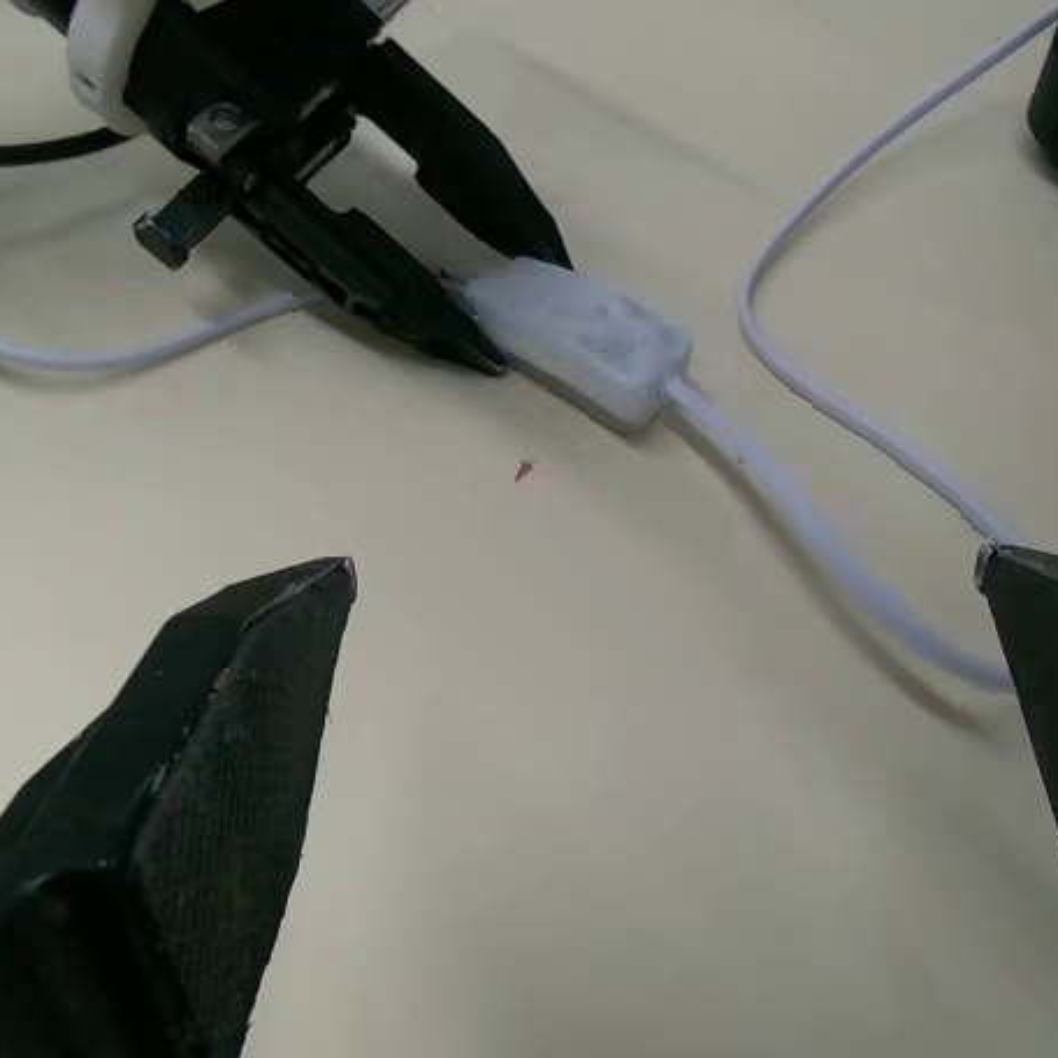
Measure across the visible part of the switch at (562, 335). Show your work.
True span: about 3.0 cm
Edge pixels: (536, 379), (597, 280)
Span in pixels = sqrt((597 - 536)^2 + (379 - 280)^2) = 116 px
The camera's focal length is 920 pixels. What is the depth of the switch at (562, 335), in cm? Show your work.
Depth = focal length * true span / span in pixels = 920 * 3.0 / 116 = 23.8 cm
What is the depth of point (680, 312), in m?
0.25
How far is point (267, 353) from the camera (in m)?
0.23
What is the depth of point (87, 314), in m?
0.24
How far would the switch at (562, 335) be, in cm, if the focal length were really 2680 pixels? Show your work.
Depth = focal length * true span / span in pixels = 2680 * 3.0 / 116 = 69.3 cm
